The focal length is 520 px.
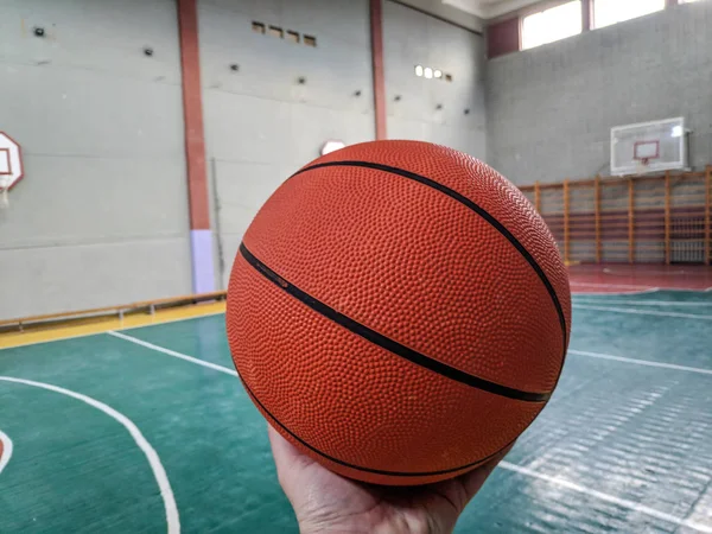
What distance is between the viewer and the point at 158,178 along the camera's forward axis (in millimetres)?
7508

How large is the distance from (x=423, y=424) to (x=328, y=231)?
44 centimetres

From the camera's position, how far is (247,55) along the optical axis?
845cm

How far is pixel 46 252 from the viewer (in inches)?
257

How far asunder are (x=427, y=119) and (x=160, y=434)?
10.1 m

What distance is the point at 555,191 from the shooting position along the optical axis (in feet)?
41.1

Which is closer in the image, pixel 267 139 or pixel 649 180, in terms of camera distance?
pixel 267 139

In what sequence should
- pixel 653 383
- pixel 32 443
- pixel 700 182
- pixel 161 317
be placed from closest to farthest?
pixel 32 443, pixel 653 383, pixel 161 317, pixel 700 182

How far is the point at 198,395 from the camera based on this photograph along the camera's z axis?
137 inches

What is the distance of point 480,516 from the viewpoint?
196 cm

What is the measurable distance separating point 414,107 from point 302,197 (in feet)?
35.1

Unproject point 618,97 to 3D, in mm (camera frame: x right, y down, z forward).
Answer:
(5658, -3640, 11273)

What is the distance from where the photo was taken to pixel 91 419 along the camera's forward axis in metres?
3.11

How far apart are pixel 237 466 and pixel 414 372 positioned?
5.62 feet

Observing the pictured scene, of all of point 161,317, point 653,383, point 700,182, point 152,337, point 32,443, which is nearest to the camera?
point 32,443

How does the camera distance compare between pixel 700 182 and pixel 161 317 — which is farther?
pixel 700 182

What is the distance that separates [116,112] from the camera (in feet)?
23.2

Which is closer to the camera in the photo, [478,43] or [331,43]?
[331,43]

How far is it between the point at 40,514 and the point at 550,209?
12400 millimetres

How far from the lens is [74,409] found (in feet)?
10.8

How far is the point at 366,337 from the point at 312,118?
8.83 metres

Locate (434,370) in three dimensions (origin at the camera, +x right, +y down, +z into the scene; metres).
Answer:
(0.15, 0.20, 1.03)

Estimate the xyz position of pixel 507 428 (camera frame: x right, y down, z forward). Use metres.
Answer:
(0.34, 0.37, 1.19)
